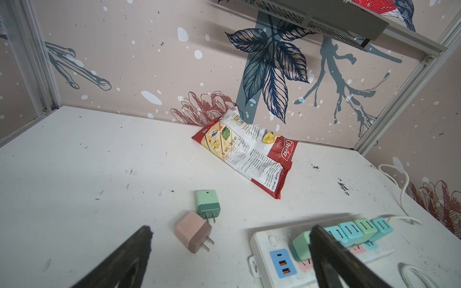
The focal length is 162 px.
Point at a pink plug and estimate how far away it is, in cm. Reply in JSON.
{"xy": [192, 230], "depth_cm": 25.6}
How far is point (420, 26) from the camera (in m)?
0.534
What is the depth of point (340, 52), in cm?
54.9
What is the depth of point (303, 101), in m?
0.631
